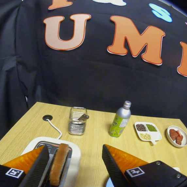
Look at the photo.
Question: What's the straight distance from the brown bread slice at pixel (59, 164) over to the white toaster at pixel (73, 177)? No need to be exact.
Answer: 63 mm

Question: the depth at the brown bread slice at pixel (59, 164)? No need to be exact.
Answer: 111 mm

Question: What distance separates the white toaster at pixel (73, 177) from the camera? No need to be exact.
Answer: 129 mm

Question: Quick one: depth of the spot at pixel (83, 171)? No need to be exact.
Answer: 261 mm

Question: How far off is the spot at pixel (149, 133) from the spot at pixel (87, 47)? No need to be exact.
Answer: 662 mm

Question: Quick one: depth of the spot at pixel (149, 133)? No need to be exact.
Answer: 483 mm

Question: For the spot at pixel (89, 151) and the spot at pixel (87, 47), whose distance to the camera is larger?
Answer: the spot at pixel (87, 47)

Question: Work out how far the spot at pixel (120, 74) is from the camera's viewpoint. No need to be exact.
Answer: 654 mm

